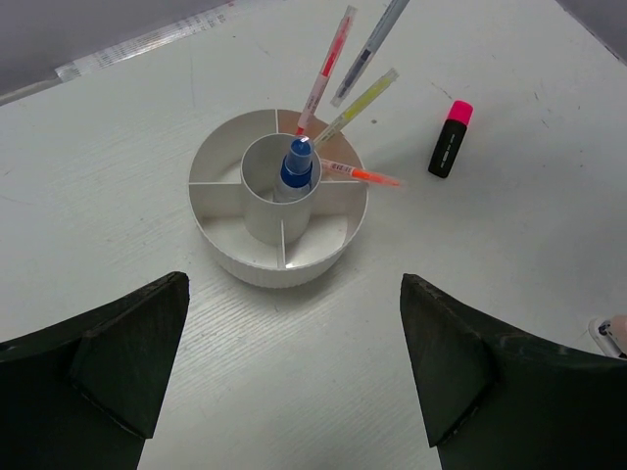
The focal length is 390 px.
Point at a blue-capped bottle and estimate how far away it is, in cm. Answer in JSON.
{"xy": [292, 186], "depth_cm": 28.1}
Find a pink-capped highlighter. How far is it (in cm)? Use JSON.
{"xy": [456, 124], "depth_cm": 45.4}
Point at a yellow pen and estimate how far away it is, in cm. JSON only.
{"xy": [347, 119], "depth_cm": 32.1}
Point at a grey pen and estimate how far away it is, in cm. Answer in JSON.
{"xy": [366, 56], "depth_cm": 27.9}
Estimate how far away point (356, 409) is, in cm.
35.1
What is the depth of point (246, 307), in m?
0.371
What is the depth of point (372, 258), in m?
0.403
